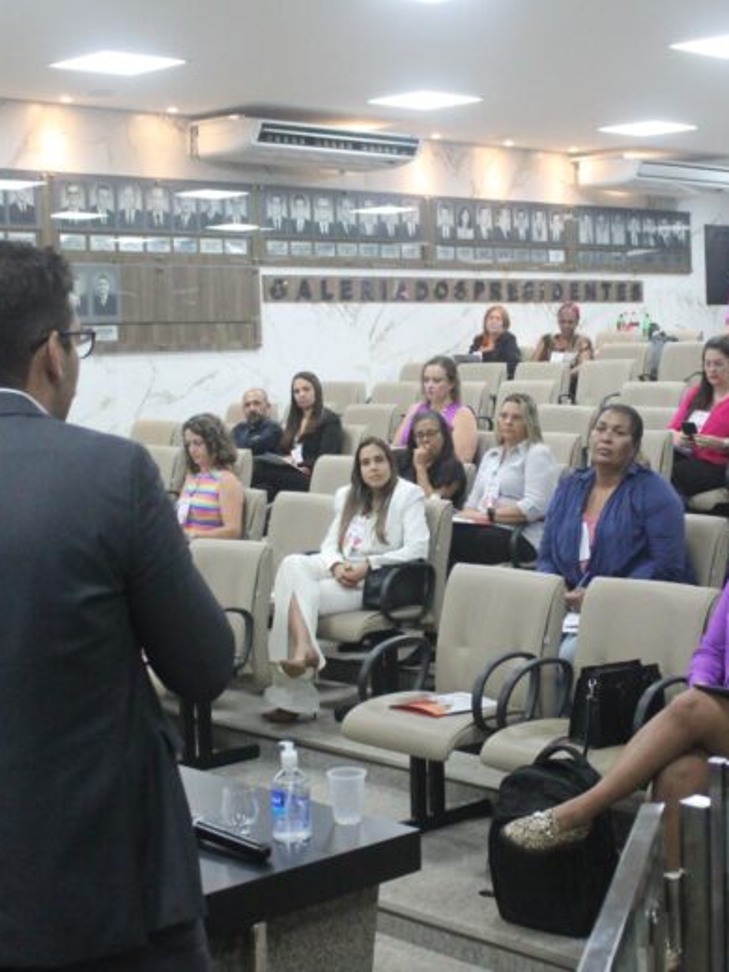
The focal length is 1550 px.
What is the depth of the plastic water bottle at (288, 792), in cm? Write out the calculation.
Edge pixels: (285, 740), (294, 845)
Real size: about 18.5 cm
Size in pixels = sqrt((294 - 285)^2 + (845 - 740)^2) = 105 px
Depth = focal length * real size / size in pixels = 1550 * 18.5 / 105 = 273.1 cm
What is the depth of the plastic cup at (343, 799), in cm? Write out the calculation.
Edge pixels: (345, 765), (345, 825)
Real size: about 11.4 cm
Size in pixels = 825 - 765 = 60 px
Depth = focal length * real size / size in pixels = 1550 * 11.4 / 60 = 294.5 cm
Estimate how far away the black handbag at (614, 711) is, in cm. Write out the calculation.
Edge pixels: (577, 677), (661, 677)
Real size: about 23.9 cm
Size in pixels = 661 - 577 = 84 px
Depth = focal length * real size / size in pixels = 1550 * 23.9 / 84 = 441.0 cm
